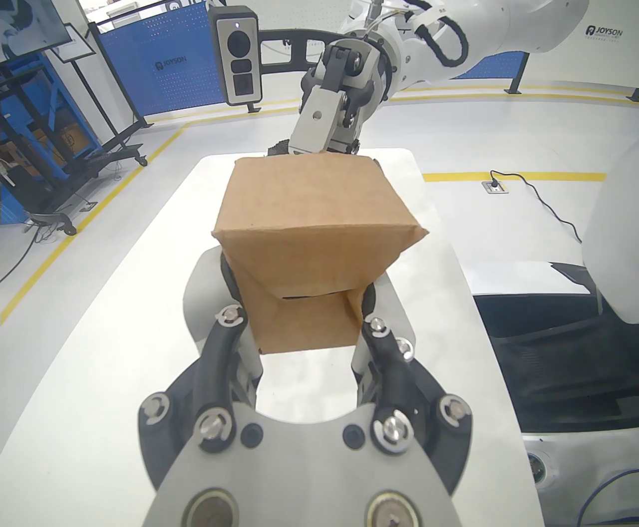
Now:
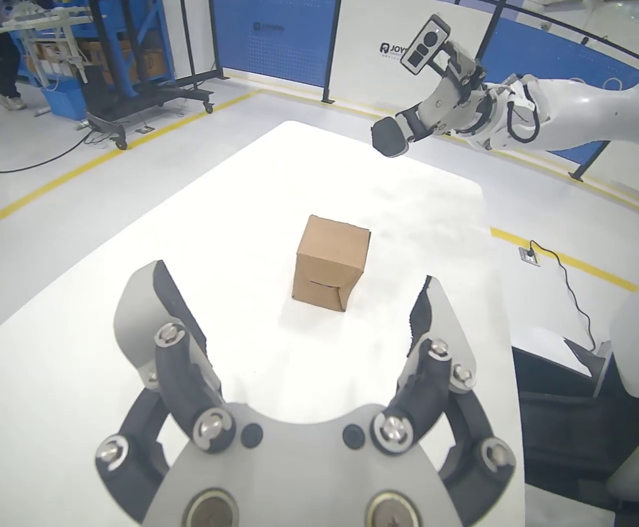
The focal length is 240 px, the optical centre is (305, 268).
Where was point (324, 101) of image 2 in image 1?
[251, 111]
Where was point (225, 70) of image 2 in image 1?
[147, 117]
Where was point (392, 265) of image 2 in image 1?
hidden
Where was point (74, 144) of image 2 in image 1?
[27, 247]
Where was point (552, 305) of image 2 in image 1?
[533, 226]
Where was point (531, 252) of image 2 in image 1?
[495, 183]
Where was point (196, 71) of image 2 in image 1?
[118, 130]
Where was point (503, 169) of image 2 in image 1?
[442, 111]
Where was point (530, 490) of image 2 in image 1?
[563, 438]
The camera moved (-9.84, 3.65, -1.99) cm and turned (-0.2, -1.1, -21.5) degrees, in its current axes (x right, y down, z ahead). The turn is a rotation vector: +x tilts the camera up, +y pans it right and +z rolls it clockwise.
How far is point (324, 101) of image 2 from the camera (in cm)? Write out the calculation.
In image 1: (251, 111)
Lens distortion: small
With the camera's turn undone = (251, 111) rotated by (0.2, 1.1, 21.5) degrees = (317, 102)
Parallax in x = 317 - 324 = -7 px, too small to triangulate
Estimated depth ≈ 285.1 cm
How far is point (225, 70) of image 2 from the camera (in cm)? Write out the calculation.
In image 1: (147, 117)
Lens distortion: too large to triangulate
Estimated depth ≈ 310.8 cm
